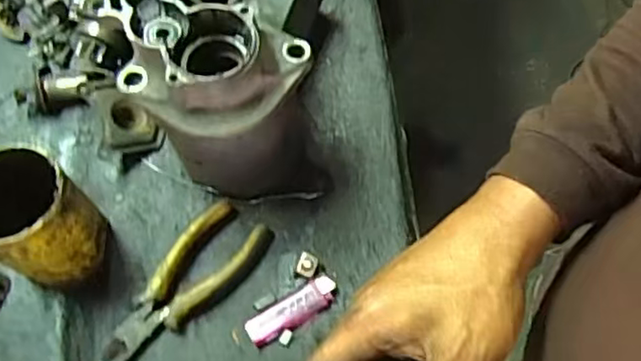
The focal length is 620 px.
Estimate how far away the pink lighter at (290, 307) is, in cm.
50.8
